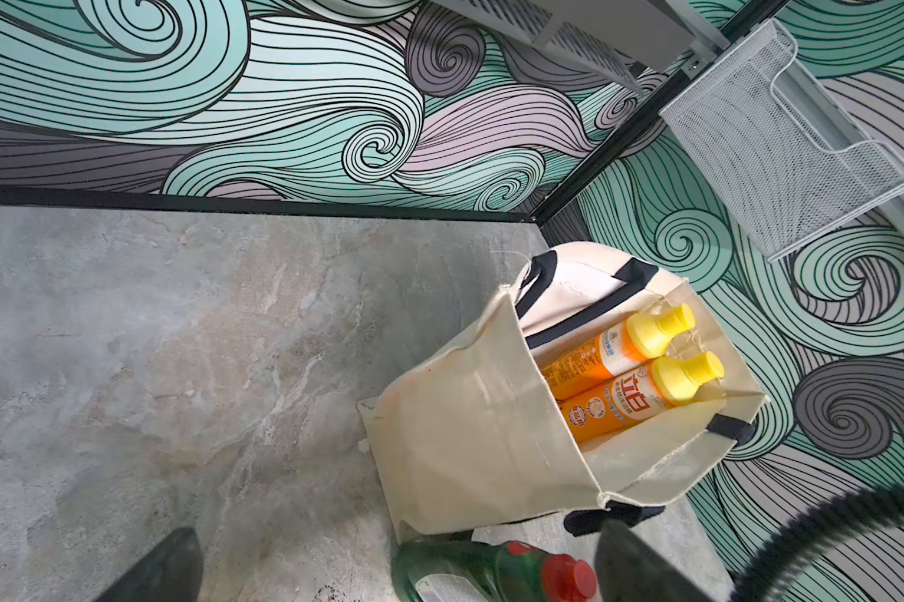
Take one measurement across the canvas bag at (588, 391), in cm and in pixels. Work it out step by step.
Actual size ≈ 40.0 cm
Edges: (419, 532), (701, 299)
Size in pixels = sqrt((701 - 419)^2 + (532 - 299)^2) = 366 px
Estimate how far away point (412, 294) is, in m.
0.596
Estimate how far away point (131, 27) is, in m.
0.345
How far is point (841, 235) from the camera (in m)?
0.562
